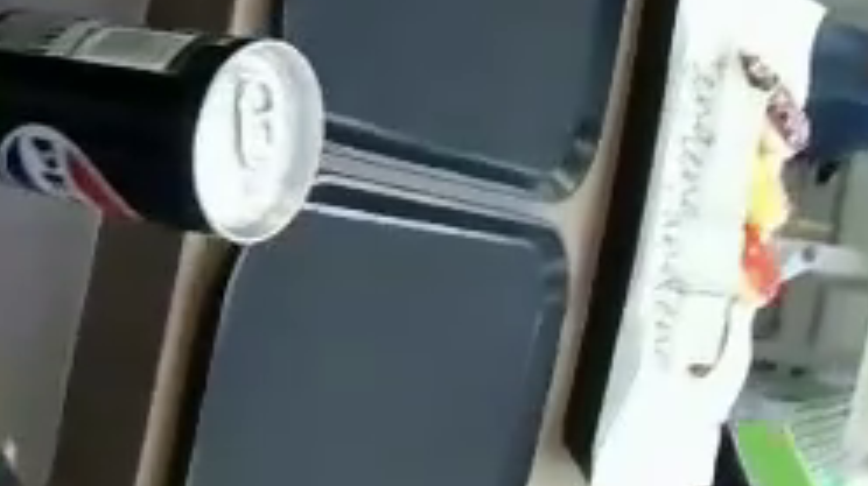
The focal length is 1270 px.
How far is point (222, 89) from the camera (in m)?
0.308
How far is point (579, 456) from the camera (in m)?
0.853
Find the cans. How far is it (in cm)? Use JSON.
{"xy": [117, 120], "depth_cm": 31.2}
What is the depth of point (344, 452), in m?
0.609
